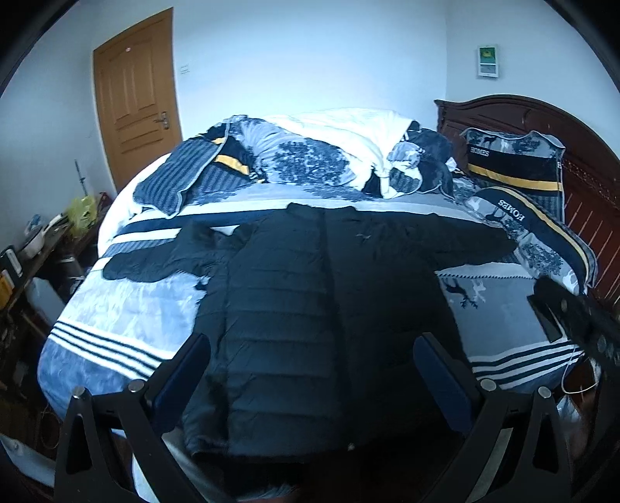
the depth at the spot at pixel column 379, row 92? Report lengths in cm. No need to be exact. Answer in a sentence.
The spot at pixel column 379, row 92 is at a depth of 156 centimetres.
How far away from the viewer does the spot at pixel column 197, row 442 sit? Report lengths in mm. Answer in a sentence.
The estimated depth of the spot at pixel column 197, row 442 from the camera is 240 millimetres.
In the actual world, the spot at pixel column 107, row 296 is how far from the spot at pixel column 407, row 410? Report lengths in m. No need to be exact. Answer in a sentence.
Between the spot at pixel column 107, row 296 and the spot at pixel column 407, row 410, the distance is 0.77 metres.
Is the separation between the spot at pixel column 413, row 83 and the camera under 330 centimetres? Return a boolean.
true
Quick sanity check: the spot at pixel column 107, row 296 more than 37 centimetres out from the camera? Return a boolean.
true
